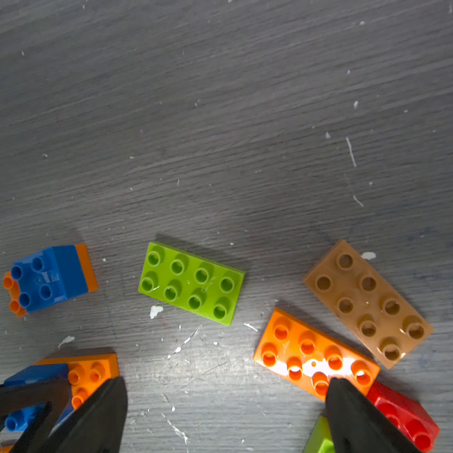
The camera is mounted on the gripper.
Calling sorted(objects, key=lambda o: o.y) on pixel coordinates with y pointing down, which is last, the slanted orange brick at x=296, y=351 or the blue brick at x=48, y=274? The slanted orange brick.
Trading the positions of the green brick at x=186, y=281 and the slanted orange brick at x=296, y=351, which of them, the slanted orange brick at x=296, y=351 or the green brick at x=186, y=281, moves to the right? The green brick.
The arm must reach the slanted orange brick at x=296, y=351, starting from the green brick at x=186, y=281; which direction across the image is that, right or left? Right.
